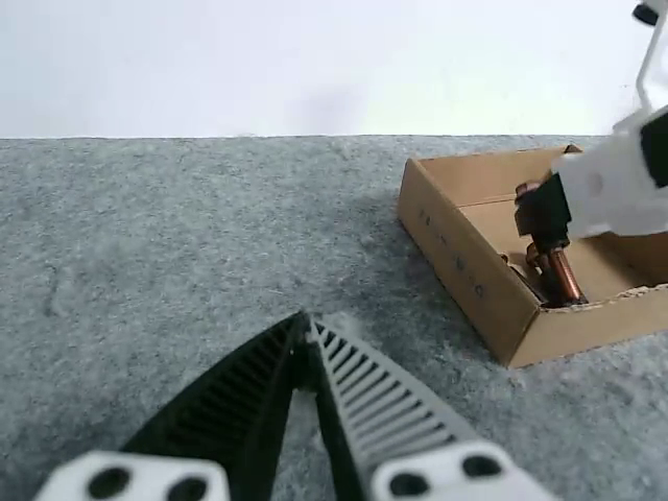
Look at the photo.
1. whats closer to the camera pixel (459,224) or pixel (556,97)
pixel (459,224)
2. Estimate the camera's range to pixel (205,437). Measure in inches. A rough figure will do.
~3 inches
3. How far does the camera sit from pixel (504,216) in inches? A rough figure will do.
~15 inches
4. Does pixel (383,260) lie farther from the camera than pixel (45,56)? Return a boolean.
false
